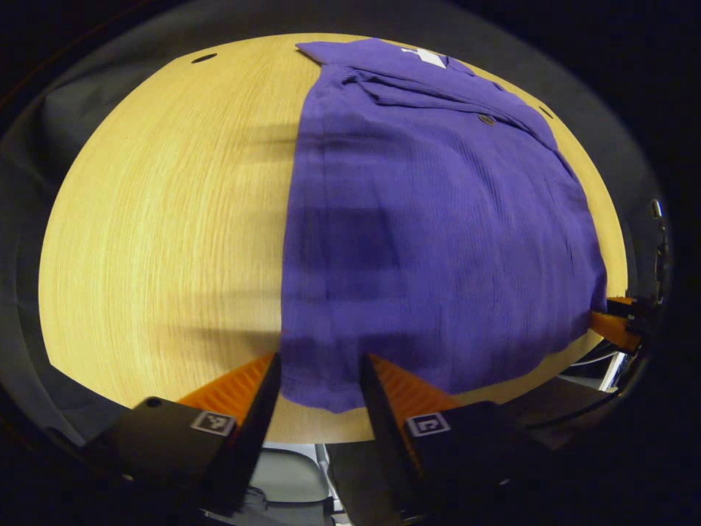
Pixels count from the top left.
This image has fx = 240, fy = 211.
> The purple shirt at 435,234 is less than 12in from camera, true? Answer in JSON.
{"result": true}
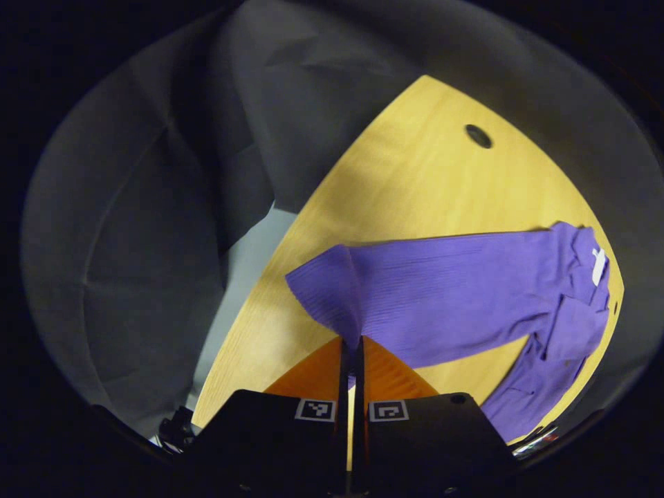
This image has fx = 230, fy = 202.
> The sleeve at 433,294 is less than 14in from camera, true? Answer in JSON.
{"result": true}
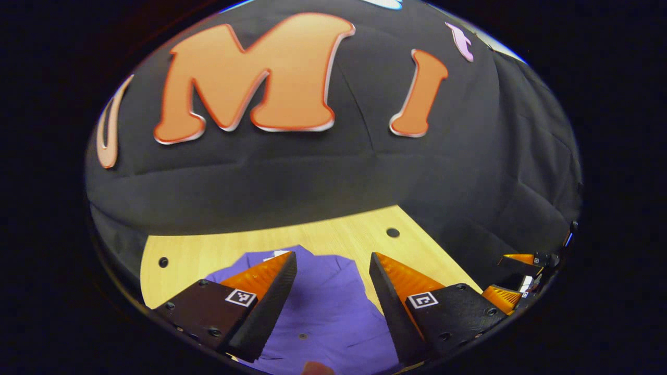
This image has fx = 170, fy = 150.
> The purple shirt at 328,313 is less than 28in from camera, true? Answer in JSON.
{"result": true}
